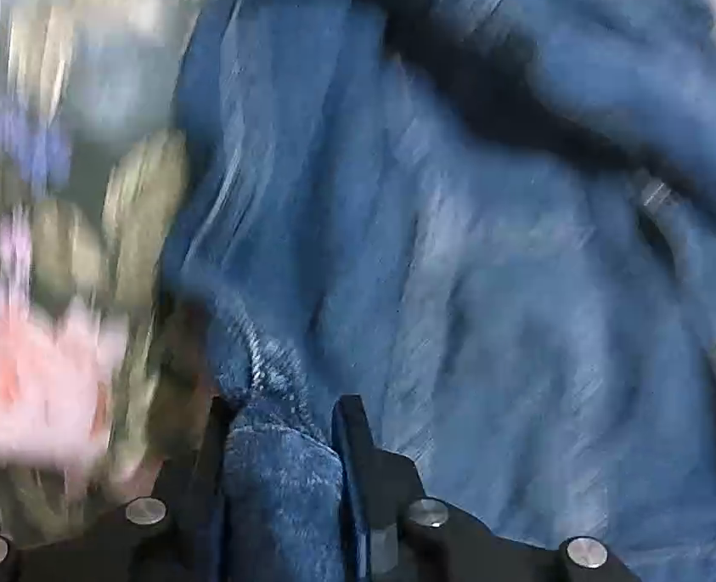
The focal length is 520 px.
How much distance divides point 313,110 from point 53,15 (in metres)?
0.087

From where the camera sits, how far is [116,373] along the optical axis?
0.137 m

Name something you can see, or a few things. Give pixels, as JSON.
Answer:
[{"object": "blue denim jacket", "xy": [499, 285]}]

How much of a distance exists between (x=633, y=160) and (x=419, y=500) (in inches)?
8.49

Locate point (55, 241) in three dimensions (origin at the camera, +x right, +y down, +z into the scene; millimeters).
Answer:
(-83, -14, 127)

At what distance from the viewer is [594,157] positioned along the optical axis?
0.738 feet

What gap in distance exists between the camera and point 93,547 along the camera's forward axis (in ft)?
0.206

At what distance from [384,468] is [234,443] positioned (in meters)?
0.029

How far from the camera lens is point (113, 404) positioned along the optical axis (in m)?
0.136

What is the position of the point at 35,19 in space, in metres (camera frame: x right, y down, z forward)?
(-0.089, -0.078, 0.112)

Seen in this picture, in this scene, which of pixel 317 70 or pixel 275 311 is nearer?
pixel 275 311

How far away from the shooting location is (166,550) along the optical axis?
6.9 centimetres

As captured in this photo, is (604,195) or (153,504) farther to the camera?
(604,195)

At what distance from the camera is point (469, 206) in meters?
0.186

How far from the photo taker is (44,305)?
127mm

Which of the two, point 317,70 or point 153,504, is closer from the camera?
point 153,504

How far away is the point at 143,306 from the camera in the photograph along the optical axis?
140 mm

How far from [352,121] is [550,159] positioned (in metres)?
0.102
